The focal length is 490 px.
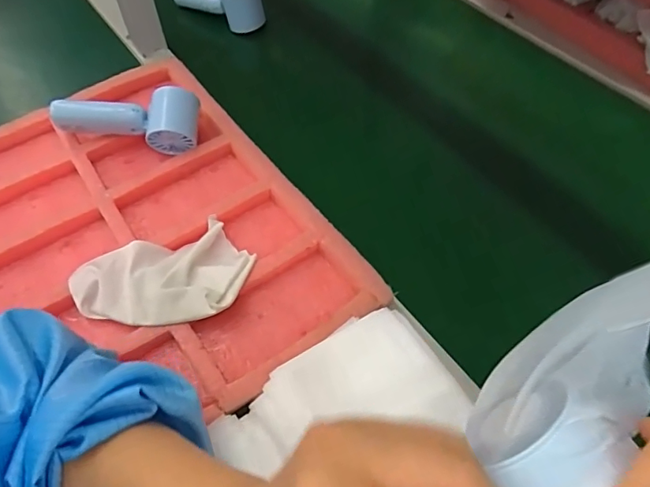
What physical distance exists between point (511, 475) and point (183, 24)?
817 millimetres

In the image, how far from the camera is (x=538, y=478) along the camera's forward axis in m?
0.178

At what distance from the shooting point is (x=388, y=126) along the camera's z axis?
90.6cm

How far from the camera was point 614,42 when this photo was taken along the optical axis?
657mm

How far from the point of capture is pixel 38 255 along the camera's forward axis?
471 mm

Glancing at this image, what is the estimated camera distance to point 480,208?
3.080 feet

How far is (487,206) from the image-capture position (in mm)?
933

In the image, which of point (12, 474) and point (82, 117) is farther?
point (82, 117)

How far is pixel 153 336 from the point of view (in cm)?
40.9

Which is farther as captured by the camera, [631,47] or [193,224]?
[631,47]

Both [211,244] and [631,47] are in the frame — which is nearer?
[211,244]

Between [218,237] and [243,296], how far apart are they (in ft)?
0.216

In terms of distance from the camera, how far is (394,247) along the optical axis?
1.013m

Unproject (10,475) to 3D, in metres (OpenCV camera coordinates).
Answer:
(-0.169, 0.125, 0.255)

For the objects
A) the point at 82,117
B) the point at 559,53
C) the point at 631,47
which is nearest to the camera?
the point at 82,117

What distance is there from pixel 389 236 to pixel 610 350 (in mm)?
785

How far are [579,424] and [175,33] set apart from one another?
0.831m

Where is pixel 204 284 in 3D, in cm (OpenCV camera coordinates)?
(-10.7, 3.6, 43.3)

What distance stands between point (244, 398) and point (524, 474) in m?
0.245

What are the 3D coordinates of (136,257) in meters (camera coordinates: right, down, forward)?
(-0.173, 0.013, 0.445)

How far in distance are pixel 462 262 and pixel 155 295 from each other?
0.694 m

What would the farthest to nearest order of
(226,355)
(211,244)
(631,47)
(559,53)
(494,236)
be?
(494,236) > (559,53) > (631,47) > (211,244) > (226,355)

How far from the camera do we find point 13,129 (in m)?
0.550
